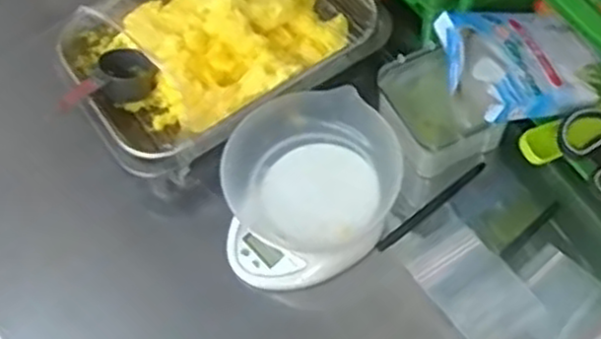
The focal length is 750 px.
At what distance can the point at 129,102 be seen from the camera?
30.06 inches

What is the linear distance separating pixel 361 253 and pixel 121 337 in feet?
0.752

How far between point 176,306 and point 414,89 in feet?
1.011

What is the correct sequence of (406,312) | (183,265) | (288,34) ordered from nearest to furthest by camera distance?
(406,312) < (183,265) < (288,34)

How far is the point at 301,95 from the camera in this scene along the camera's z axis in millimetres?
720

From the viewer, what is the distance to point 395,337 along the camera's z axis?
619mm

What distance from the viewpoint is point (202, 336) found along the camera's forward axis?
673mm

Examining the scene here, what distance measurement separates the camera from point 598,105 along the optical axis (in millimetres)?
685

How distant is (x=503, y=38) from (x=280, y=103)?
21.6 centimetres

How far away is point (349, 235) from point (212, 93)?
0.194 meters

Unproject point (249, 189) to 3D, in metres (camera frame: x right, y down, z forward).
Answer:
(-0.047, 0.019, 0.696)

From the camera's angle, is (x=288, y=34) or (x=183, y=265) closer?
(x=183, y=265)

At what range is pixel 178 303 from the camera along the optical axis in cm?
68.7

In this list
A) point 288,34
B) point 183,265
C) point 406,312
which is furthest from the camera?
point 288,34

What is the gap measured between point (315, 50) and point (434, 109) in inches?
5.53

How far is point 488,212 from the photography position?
2.714ft

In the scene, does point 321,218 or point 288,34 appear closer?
point 321,218

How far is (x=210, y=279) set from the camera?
690mm

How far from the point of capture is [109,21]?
0.800m

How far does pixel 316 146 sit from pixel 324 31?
139 mm

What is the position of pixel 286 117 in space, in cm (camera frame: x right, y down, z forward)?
(-1.4, -4.9, 71.6)

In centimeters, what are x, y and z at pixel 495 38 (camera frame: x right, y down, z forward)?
(17.8, -12.0, 68.5)

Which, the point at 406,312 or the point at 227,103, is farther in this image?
the point at 227,103
